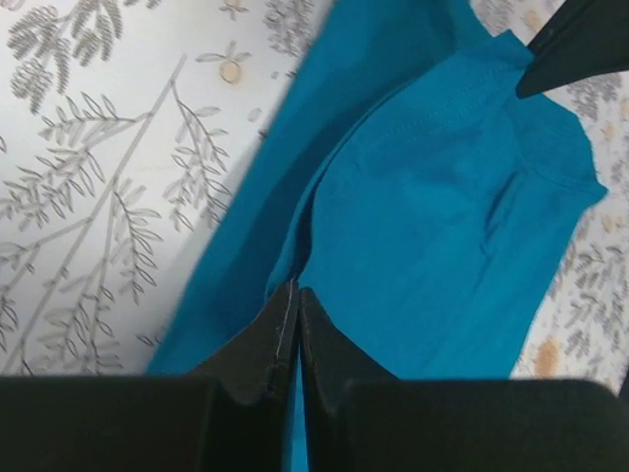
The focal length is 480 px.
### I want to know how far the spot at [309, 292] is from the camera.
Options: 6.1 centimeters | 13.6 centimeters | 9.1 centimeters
13.6 centimeters

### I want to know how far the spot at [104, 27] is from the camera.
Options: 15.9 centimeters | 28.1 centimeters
15.9 centimeters

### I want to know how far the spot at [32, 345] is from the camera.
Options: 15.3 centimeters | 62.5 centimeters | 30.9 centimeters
15.3 centimeters

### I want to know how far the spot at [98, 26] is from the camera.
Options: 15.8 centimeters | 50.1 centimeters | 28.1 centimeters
15.8 centimeters

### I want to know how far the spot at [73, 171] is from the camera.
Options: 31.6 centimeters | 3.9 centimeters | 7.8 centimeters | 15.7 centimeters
15.7 centimeters

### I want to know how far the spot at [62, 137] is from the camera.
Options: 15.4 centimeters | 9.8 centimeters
15.4 centimeters

